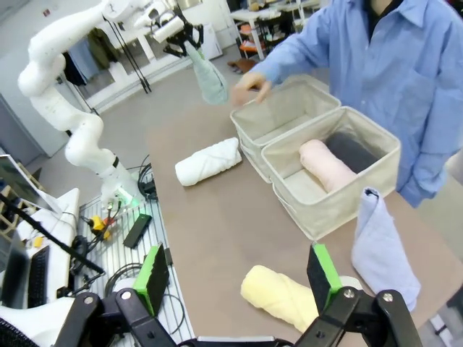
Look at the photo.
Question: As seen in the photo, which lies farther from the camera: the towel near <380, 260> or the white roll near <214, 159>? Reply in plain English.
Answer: The white roll, I'd say.

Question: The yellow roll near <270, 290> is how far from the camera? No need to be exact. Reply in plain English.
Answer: Roughly 46 centimetres from the viewpoint.

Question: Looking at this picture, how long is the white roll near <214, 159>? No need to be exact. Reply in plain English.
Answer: Roughly 20 centimetres.

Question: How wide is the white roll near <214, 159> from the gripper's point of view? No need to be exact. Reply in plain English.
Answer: Around 9 centimetres across.

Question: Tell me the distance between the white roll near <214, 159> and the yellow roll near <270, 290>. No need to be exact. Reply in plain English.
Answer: About 45 centimetres.

